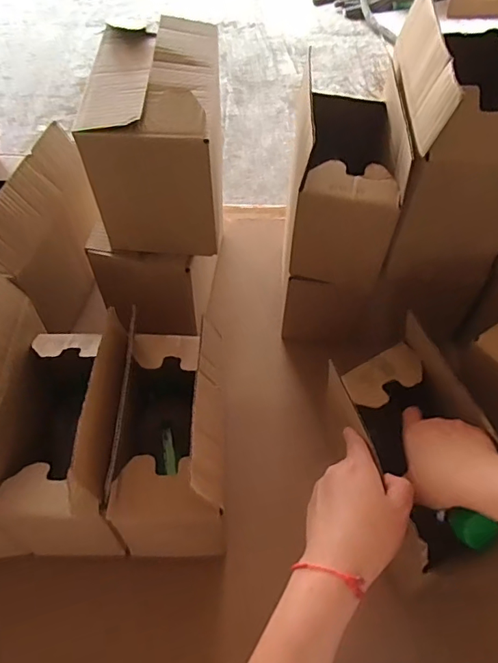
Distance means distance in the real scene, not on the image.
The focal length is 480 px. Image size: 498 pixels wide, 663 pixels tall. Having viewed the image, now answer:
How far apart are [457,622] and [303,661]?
0.27 m

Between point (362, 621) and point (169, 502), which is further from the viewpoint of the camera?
point (362, 621)

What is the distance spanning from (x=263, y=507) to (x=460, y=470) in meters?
0.27

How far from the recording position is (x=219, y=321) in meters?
0.74

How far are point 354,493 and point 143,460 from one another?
19.3 centimetres

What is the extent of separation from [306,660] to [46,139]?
0.63 meters

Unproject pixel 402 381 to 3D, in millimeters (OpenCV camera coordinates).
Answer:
(158, 52, 497)

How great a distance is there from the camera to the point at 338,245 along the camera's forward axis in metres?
0.54

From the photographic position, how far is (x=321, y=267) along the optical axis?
57.4 centimetres

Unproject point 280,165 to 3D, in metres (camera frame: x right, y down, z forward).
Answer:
(0.154, -0.826, 2.392)

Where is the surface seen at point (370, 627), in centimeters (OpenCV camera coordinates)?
(12.4, 30.4, 49.4)

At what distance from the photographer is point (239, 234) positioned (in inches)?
32.07

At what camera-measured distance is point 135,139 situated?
0.46 m

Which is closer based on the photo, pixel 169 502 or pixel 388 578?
pixel 169 502

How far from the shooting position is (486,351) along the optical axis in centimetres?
46.7

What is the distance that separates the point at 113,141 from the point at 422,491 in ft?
1.36

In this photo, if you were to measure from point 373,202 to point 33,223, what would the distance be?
1.316ft

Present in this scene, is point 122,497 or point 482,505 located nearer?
point 482,505

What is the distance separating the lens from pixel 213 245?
573mm

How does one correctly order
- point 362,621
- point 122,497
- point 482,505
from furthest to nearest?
point 362,621 > point 122,497 > point 482,505

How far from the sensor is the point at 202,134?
0.46 m

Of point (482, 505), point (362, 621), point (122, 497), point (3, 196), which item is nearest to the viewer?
point (482, 505)

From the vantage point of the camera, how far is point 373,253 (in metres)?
0.54
